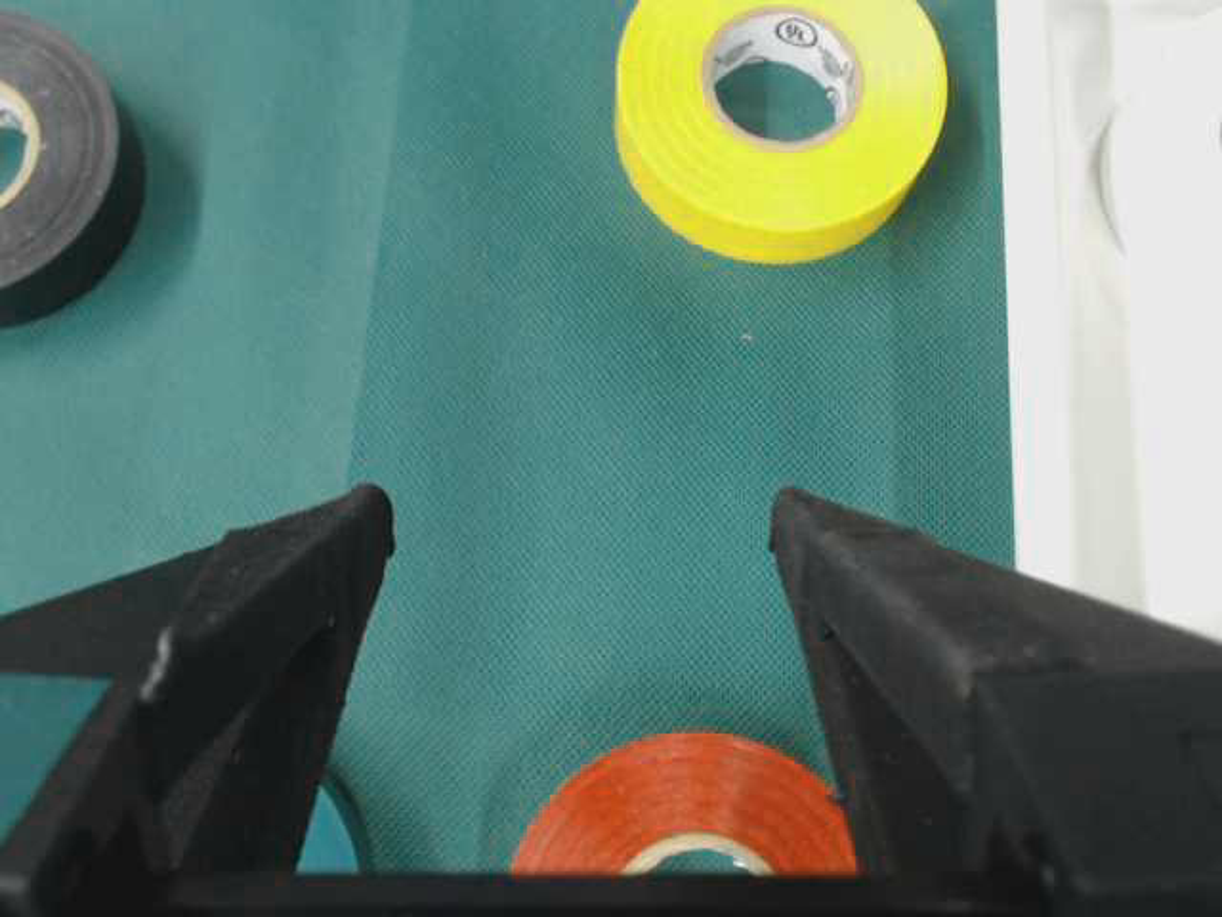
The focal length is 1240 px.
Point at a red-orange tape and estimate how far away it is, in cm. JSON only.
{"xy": [659, 793], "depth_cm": 23.6}
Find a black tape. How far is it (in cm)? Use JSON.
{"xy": [69, 220], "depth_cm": 26.3}
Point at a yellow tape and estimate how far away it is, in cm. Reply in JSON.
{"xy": [753, 199], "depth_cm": 26.8}
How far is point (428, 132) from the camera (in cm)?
28.9
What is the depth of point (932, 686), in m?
0.099
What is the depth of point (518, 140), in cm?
28.9
